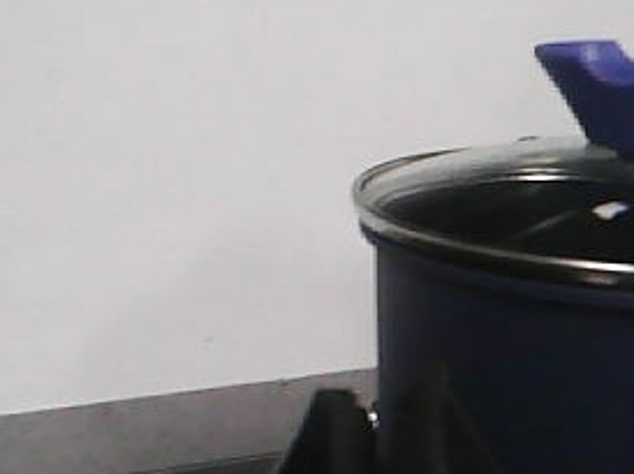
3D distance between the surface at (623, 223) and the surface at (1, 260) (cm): 35
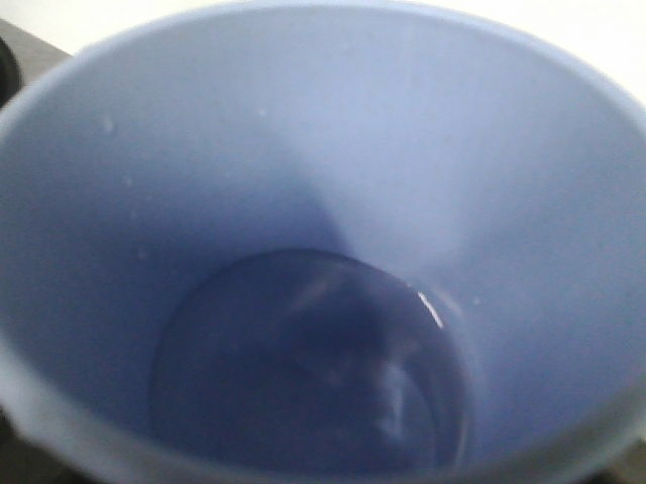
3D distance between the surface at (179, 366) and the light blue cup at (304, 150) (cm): 7
